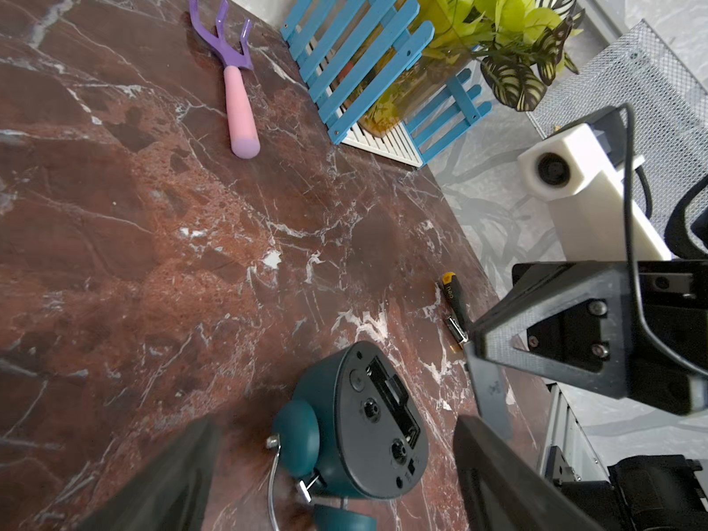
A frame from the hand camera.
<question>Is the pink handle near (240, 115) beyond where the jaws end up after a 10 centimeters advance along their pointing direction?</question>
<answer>Yes</answer>
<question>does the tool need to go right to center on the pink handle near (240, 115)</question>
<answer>No</answer>
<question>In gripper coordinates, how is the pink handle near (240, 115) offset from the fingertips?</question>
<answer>Left 8.7 centimeters, up 7.8 centimeters, forward 24.2 centimeters</answer>
